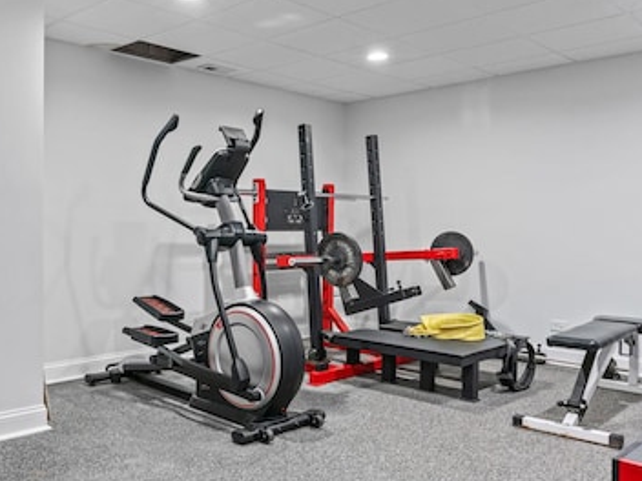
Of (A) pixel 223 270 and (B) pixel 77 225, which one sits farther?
(A) pixel 223 270

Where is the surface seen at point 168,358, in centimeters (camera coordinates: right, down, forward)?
(-100, 77, 427)

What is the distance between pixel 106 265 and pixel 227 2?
2324mm

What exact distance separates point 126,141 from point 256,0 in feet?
6.25

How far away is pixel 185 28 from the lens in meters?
4.50

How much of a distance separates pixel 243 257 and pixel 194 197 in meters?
0.50

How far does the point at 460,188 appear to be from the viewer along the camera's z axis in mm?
6325

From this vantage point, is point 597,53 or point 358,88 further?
point 358,88

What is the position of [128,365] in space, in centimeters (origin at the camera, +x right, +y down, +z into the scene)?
(-139, 90, 469)

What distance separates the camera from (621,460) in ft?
5.15

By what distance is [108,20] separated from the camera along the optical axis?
4336mm

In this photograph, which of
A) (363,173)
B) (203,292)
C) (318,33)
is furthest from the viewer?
(363,173)

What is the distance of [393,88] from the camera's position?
21.3 ft

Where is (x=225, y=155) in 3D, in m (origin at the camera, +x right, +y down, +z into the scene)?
(-0.57, -0.51, 3.90)

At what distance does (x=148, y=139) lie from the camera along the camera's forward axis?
17.8 ft

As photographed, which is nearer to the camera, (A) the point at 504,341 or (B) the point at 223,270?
(A) the point at 504,341

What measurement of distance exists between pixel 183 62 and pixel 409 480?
3893mm

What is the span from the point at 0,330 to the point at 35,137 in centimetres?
106

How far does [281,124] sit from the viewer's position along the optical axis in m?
6.54

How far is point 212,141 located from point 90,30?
1605 mm

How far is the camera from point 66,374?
489 centimetres

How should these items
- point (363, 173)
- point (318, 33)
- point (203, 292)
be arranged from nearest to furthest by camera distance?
1. point (318, 33)
2. point (203, 292)
3. point (363, 173)

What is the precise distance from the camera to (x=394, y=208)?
6.87 meters
